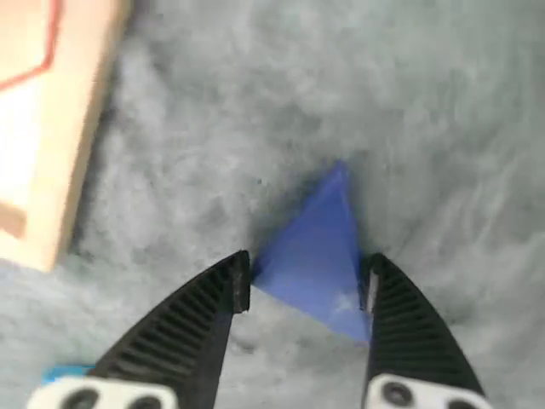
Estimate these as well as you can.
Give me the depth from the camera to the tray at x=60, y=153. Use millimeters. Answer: 98 mm
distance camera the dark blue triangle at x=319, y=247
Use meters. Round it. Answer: 0.11 m
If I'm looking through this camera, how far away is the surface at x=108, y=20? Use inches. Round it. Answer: 3 in
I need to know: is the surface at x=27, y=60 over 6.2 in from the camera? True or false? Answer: false
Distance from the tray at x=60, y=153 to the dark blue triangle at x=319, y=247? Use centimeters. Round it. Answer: 7 cm
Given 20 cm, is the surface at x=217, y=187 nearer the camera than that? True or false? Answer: true
